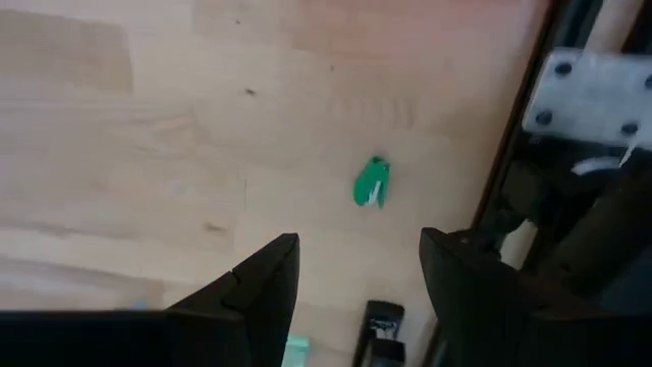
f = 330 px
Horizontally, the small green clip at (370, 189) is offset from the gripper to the right.
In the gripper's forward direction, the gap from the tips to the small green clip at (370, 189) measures 14.5 cm.
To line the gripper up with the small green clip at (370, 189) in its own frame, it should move 2.3 cm to the right and 3.8 cm down.
